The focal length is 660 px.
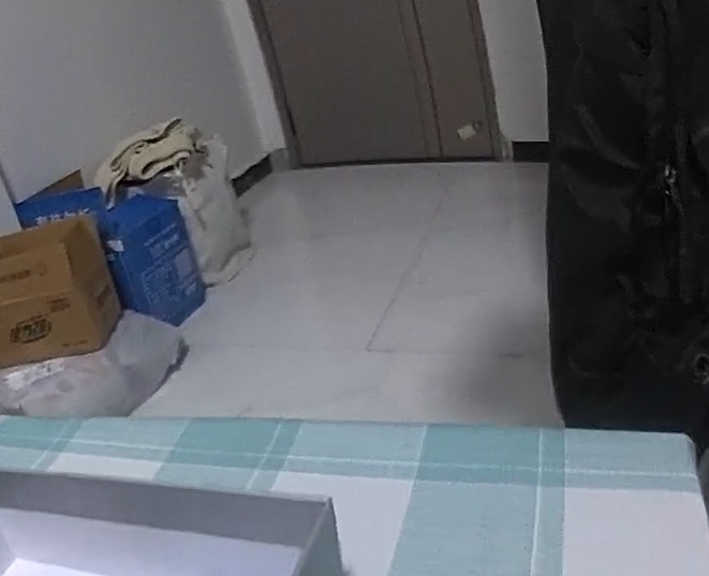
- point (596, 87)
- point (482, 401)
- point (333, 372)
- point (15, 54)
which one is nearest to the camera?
point (596, 87)

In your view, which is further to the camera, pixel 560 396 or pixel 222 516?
pixel 560 396

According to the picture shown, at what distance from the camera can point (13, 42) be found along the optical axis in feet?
4.459

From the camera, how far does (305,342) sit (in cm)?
133.9

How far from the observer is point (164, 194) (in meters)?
1.517

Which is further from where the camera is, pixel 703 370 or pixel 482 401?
pixel 482 401

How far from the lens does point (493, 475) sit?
30.5 centimetres

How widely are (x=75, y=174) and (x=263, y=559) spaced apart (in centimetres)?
151.9

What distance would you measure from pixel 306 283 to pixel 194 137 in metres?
0.443

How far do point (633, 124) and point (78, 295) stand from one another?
100.4 cm

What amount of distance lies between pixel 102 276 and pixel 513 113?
1701 millimetres

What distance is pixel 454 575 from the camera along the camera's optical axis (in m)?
0.250

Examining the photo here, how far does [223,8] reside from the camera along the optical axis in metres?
2.382

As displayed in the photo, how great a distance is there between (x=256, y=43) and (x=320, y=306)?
4.670ft

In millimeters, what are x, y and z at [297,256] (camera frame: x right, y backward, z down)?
(-150, -1791, -84)

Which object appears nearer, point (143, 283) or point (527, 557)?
point (527, 557)

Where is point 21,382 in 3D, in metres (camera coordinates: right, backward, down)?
(-0.605, -1.096, 0.155)

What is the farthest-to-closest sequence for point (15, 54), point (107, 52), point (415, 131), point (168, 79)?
point (415, 131) → point (168, 79) → point (107, 52) → point (15, 54)

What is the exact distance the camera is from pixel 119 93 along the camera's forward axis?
1.753 meters

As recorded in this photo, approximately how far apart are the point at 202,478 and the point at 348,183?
2109mm

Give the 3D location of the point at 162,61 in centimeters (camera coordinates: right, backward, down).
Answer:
(-55.3, -196.9, -74.6)

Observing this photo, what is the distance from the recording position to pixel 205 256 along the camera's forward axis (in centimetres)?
162.3

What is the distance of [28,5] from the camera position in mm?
1404
